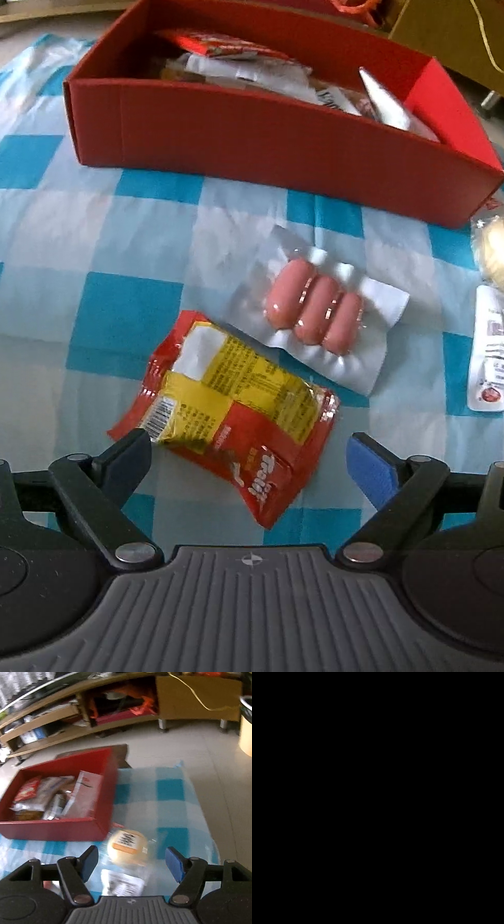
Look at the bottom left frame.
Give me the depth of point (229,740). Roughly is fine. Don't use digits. seventy-nine centimetres
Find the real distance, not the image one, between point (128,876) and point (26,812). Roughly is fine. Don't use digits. twenty-five centimetres
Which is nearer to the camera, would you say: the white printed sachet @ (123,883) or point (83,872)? point (83,872)
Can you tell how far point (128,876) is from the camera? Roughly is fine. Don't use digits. twenty-four centimetres
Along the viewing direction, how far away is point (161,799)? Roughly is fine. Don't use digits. thirty-one centimetres
